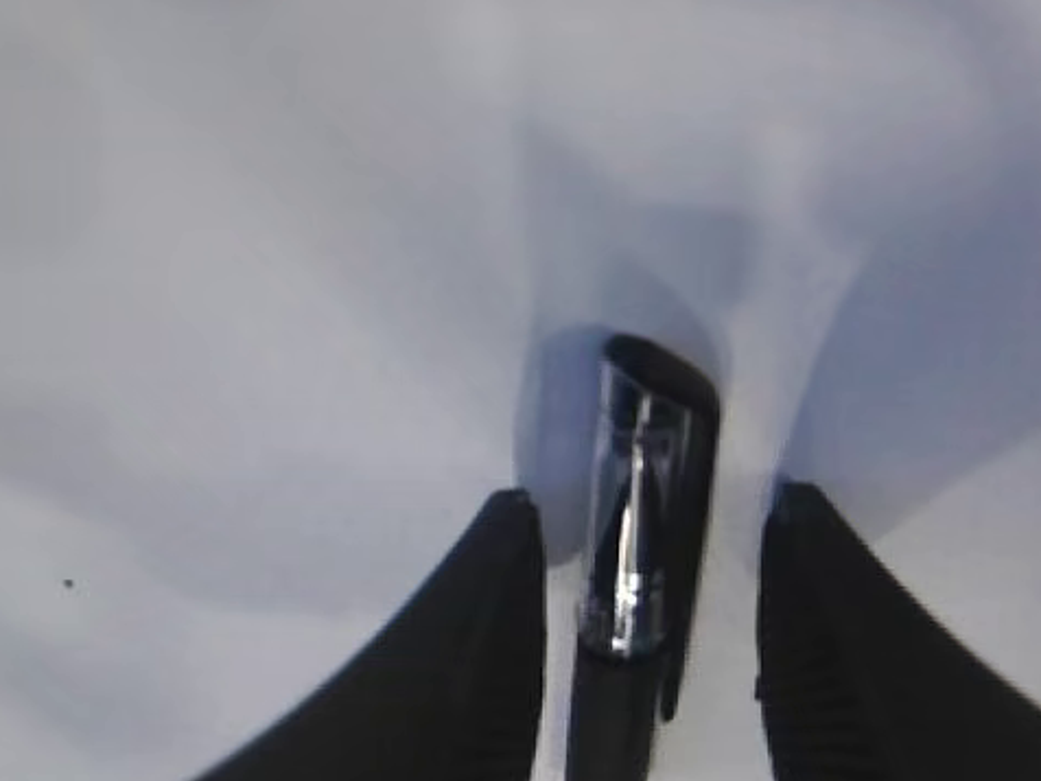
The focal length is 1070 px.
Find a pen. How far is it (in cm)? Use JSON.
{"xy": [633, 578], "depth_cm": 11.6}
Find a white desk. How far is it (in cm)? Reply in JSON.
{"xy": [278, 138], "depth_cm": 10.9}
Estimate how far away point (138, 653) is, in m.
0.14
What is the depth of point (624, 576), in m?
0.12
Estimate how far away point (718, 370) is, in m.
0.11
